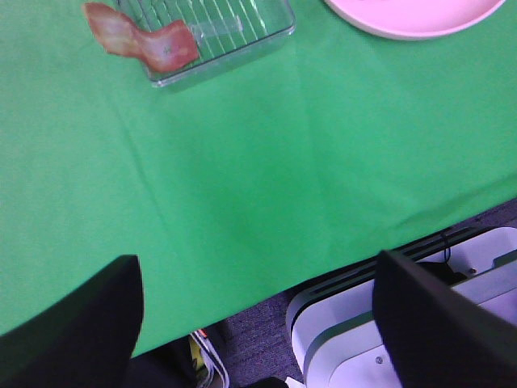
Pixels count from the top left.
**Question:** By how much should the gripper move forward to bring its tips level with the plate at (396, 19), in cm? Roughly is fine.
**Answer:** Approx. 29 cm.

**Question:** From the end effector's own viewpoint, up or down to point at the plate?
**Answer:** Up.

**Question:** The plate, relative to the gripper: left side or right side?
**Answer:** Right.

